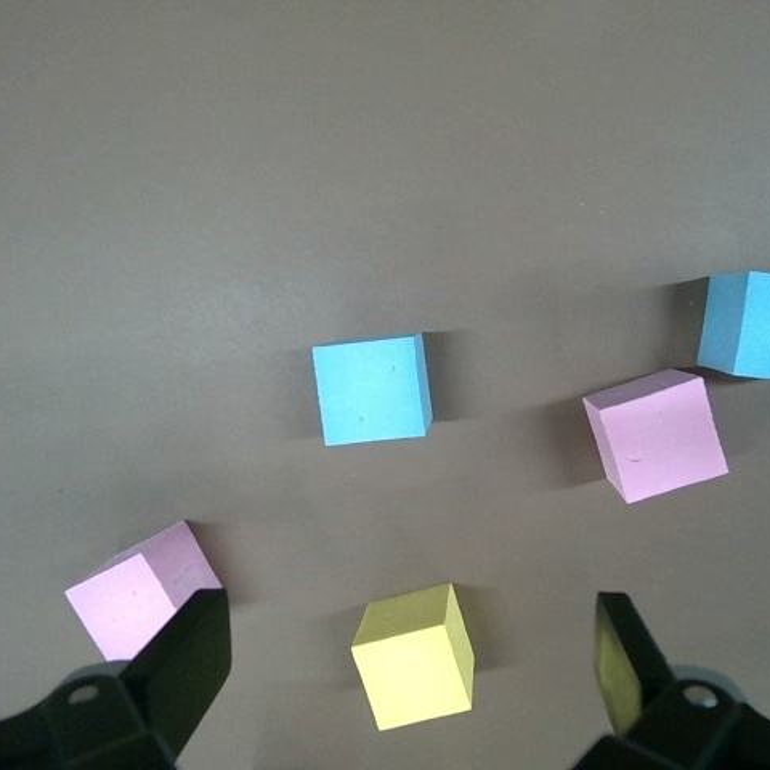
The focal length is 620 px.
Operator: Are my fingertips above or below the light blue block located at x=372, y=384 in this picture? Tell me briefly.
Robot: In the picture, the fingertips are below the light blue block located at x=372, y=384.
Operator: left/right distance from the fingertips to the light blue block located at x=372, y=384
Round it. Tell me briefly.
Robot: 0.04m to the left, approximately.
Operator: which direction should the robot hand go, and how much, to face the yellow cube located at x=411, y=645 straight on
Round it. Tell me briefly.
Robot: 0.01m to the left and 0.11m down, then it's aligned.
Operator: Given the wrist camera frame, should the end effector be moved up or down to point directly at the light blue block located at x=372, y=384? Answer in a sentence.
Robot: Camera frame says up.
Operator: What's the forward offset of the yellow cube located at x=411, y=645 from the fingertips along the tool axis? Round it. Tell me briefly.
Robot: Around 0.21m to go.
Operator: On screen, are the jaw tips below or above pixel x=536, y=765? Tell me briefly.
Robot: The jaw tips appear above pixel x=536, y=765 in the picture.
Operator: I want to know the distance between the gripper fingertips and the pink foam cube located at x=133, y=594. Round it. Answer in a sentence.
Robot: The gap is 0.30m.
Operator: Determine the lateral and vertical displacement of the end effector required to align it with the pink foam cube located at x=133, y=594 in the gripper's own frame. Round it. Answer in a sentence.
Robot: The sideways and vertical offset from the gripper's axis to the pink foam cube located at x=133, y=594 is 0.19m to the left and 0.09m down.
